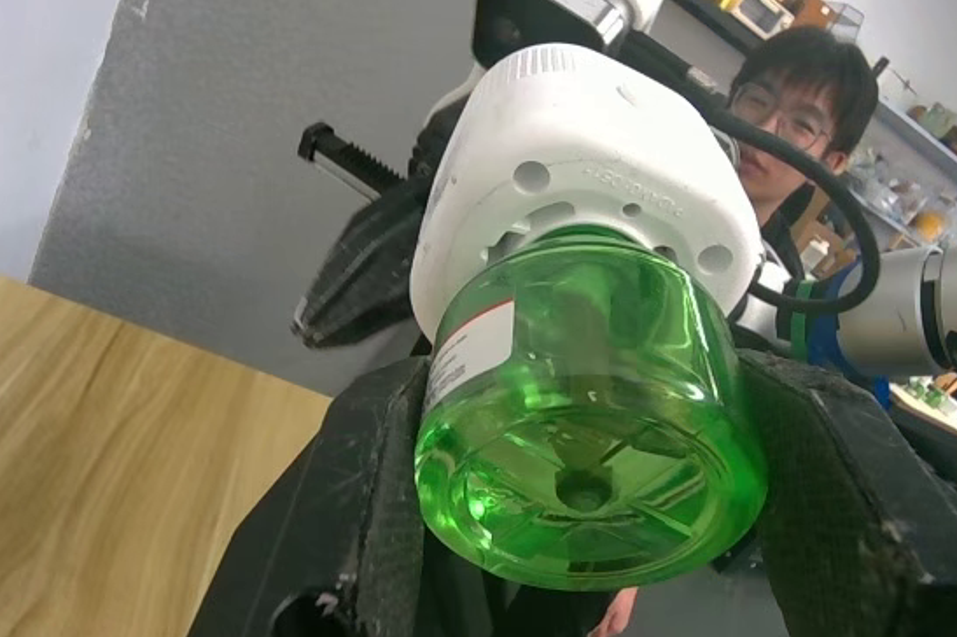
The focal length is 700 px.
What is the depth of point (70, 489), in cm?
38.2
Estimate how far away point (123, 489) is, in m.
0.40
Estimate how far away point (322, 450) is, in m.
0.07
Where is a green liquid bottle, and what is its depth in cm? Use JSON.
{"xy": [588, 457], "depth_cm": 8.3}
